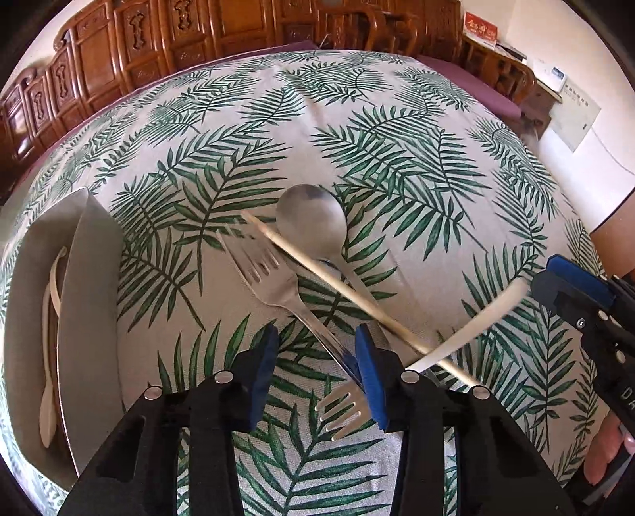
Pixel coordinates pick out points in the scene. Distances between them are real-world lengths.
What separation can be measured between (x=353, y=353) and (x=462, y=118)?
0.35 metres

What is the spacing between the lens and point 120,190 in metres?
0.18

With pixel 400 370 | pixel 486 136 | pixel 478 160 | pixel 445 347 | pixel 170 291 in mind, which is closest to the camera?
pixel 400 370

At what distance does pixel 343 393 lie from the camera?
0.12 meters

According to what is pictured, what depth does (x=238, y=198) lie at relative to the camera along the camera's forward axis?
0.17 m

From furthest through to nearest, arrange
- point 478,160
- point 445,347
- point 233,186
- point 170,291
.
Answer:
point 478,160 > point 233,186 > point 170,291 > point 445,347

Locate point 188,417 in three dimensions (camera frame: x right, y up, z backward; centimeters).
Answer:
(-4.2, -4.8, -6.1)

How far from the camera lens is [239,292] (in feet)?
0.46

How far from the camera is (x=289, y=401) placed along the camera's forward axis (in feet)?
0.38

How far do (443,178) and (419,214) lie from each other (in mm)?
60

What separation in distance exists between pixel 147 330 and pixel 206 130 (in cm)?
21.2

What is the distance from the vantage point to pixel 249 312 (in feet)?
0.44

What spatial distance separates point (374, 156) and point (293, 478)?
0.799 feet

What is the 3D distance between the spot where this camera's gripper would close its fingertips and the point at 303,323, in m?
0.009

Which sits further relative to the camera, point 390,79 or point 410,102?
point 390,79

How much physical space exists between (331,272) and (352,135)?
0.15m

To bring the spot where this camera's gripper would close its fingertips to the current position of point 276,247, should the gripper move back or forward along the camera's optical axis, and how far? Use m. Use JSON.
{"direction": "forward", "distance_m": 0.022}

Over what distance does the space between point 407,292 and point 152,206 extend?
20.8cm

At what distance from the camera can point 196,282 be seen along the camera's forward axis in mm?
141

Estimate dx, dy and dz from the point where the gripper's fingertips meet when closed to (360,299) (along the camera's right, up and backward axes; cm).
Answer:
(2.4, 1.9, 0.0)

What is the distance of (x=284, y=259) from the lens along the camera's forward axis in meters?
0.15

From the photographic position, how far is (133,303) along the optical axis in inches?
5.22

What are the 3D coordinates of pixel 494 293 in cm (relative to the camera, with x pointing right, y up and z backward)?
(12.9, -1.7, -14.2)

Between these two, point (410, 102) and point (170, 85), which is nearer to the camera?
point (410, 102)

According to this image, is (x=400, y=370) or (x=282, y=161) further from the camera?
(x=282, y=161)

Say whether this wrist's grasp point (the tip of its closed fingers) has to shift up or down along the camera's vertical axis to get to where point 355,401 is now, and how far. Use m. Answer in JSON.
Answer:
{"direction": "down", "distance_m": 0.035}

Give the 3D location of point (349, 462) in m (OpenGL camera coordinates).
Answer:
(0.017, -0.102, -0.099)
